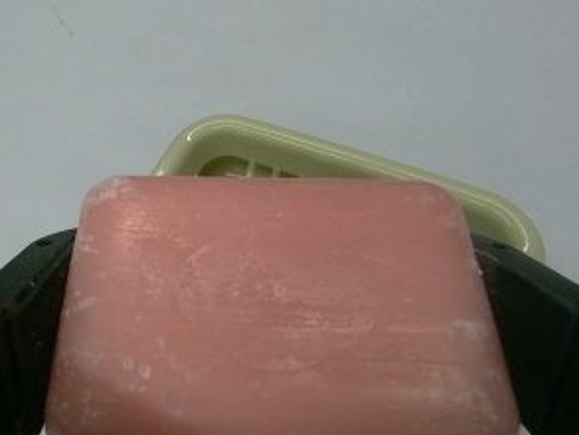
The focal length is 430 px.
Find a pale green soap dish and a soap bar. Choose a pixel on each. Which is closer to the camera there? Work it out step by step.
Pale green soap dish: pixel (230, 145), depth ≈ 15.9 cm
Soap bar: pixel (277, 337), depth ≈ 6.6 cm
Depths: 6.6 < 15.9
Answer: soap bar
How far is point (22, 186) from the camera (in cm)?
19.8
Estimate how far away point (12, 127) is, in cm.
21.7
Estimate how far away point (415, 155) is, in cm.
17.8
